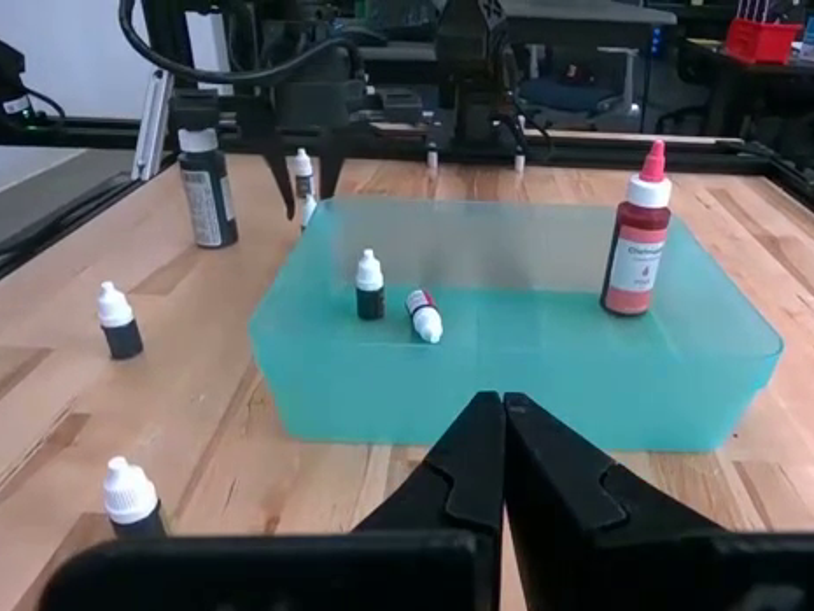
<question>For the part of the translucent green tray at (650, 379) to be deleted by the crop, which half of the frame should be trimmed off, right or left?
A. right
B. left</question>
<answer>A</answer>
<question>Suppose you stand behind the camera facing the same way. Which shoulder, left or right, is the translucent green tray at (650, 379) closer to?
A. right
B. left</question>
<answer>A</answer>
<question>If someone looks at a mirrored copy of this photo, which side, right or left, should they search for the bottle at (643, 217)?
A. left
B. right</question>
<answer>A</answer>
